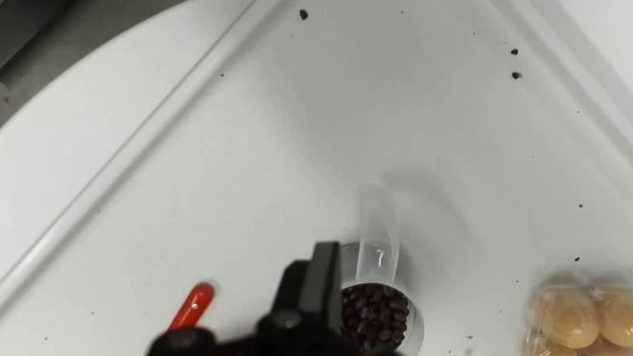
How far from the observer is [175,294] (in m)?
0.48

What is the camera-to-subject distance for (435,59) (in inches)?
17.15

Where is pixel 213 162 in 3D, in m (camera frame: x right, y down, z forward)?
(-0.076, -0.012, 0.447)

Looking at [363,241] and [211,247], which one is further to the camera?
[211,247]

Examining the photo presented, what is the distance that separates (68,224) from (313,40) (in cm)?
21.7

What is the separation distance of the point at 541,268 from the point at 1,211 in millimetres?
434

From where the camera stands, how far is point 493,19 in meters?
0.43

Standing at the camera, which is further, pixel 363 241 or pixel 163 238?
pixel 163 238

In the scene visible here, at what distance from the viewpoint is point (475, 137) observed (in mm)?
454

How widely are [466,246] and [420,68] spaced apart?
157 mm

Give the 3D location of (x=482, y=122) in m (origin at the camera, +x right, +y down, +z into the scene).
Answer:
(0.133, -0.045, 0.452)

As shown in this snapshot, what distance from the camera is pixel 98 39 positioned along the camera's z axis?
4.234ft

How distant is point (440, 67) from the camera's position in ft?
1.44

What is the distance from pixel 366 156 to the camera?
453 millimetres

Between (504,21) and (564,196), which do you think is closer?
(504,21)

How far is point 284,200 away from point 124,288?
143 millimetres

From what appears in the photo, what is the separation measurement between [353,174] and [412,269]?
100 mm

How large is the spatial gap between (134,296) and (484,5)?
13.89 inches

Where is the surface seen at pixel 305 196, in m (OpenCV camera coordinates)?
(-0.008, 0.015, 0.459)

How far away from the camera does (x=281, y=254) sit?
47.2 centimetres

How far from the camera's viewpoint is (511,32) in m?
0.43
